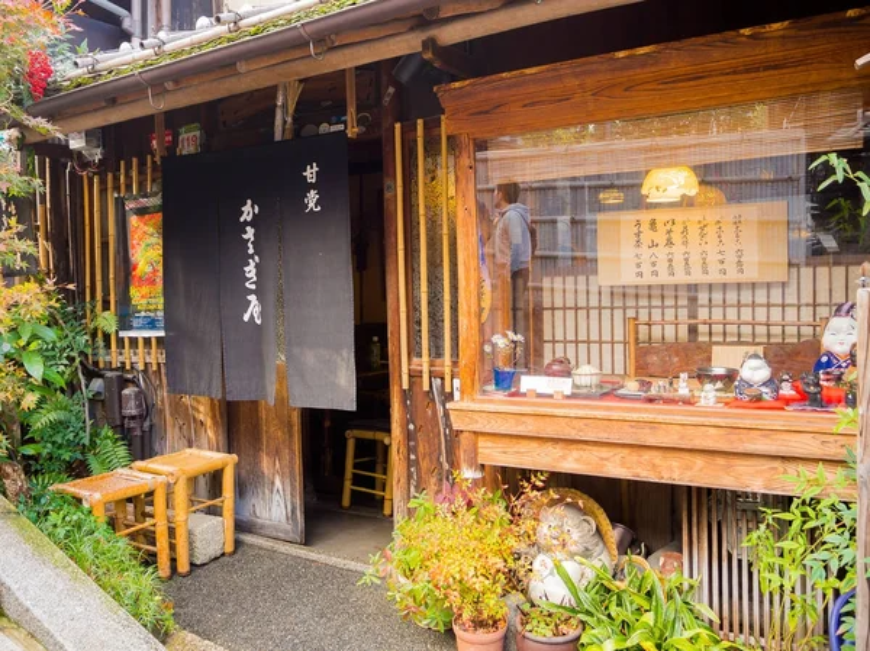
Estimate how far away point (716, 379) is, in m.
4.72
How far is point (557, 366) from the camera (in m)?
5.13
